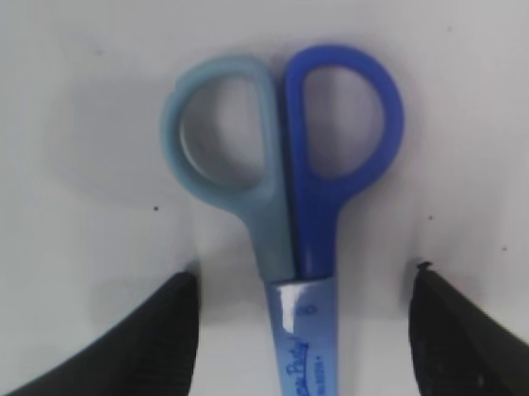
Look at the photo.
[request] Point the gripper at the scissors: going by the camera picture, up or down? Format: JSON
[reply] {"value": "up"}
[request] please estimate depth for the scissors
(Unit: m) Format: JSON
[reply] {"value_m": 0.109}
